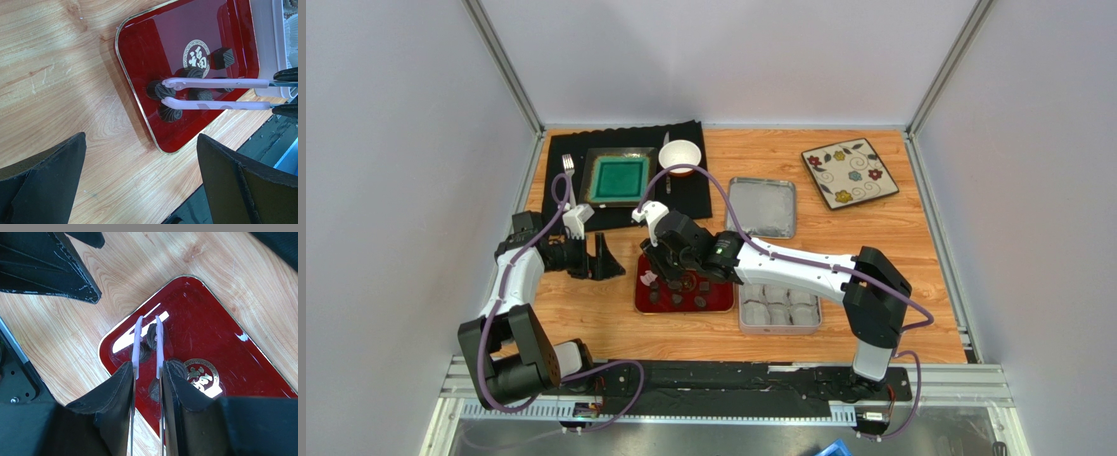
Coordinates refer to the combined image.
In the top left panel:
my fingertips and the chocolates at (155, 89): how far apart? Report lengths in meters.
0.095 metres
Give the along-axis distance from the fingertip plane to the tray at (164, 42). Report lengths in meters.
0.144 metres
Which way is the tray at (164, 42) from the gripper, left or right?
Right
